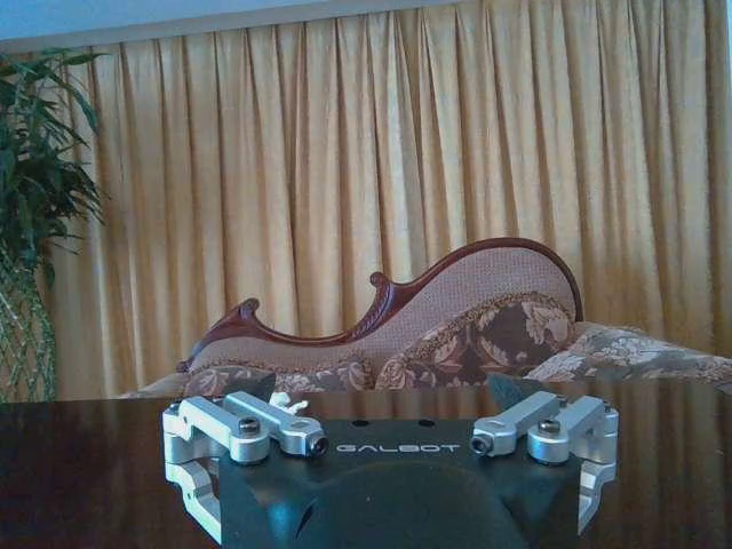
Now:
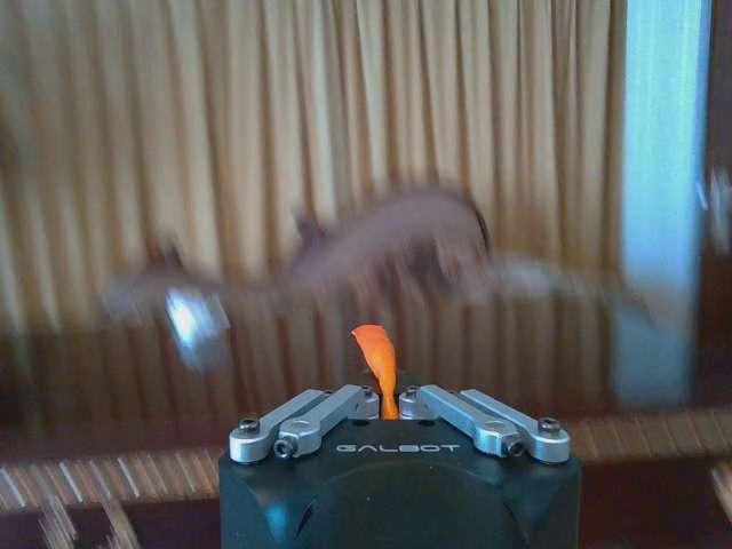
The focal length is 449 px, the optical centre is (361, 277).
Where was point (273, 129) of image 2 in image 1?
[350, 188]
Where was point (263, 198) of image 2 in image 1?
[339, 255]
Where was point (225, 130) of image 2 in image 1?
[304, 191]
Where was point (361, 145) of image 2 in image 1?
[437, 201]
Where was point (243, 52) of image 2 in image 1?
[322, 117]
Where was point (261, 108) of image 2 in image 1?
[338, 168]
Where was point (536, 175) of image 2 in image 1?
[629, 227]
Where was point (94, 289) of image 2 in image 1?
[177, 343]
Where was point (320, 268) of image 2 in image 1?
[397, 328]
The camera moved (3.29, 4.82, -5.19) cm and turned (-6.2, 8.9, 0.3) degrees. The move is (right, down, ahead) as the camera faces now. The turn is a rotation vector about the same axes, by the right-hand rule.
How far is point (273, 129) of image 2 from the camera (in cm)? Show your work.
Match in image 1: (350, 188)
Lens distortion: small
Corrected for the turn = (350, 188) rotated by (6.2, -8.9, -0.3) degrees = (277, 134)
Disparity in y = 134 - 129 = 5 px, too small to triangulate
Depth: about 237.0 cm
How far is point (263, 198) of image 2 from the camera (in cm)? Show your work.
Match in image 1: (339, 255)
Lens distortion: small
Corrected for the turn = (339, 255) rotated by (6.2, -8.9, -0.3) degrees = (267, 205)
Disparity in y = 205 - 198 = 7 px, too small to triangulate
Depth: about 241.5 cm
